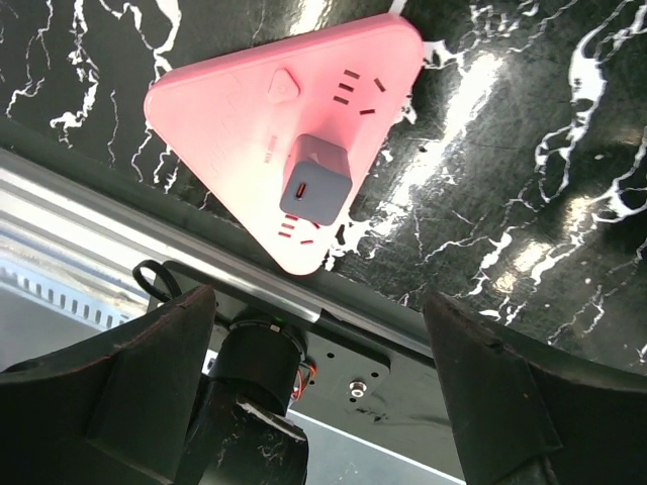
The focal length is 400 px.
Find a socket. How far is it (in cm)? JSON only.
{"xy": [227, 125], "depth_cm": 19.2}
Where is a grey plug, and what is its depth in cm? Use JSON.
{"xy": [315, 181], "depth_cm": 17.5}
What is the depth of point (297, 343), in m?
0.309
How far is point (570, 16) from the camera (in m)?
0.183
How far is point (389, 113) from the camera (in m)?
0.191
